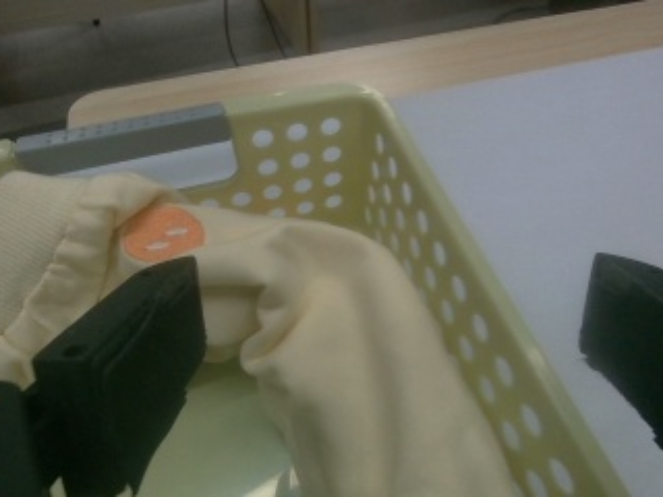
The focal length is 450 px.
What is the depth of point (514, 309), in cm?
13.2
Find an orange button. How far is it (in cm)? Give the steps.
Position in the image: (164, 230)
Opposite edges: (122, 245), (197, 220)
Size in the image = √((197 − 122)² + (245 − 220)²) = 79 px
Physical size ≈ 2.8 cm
Distance from the camera = focal length × physical size / size in the image = 450 × 2.8 / 79 = 15.9 cm
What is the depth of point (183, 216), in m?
0.17
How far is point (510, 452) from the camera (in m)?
0.14
